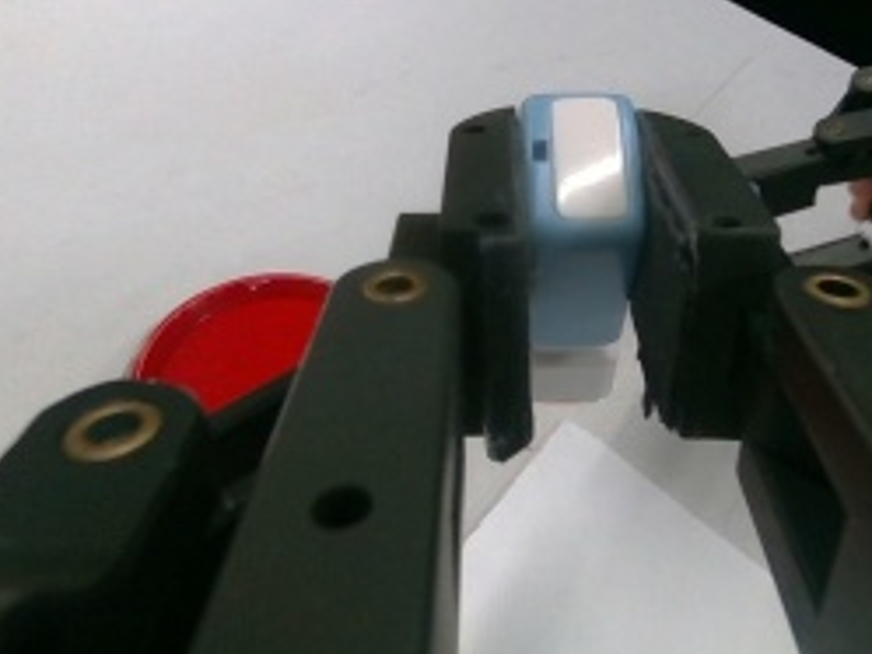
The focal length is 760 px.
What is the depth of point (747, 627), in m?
0.204
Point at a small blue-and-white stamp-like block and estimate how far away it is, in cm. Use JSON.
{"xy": [579, 138], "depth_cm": 10.5}
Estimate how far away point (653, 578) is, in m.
0.206
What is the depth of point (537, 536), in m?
0.205
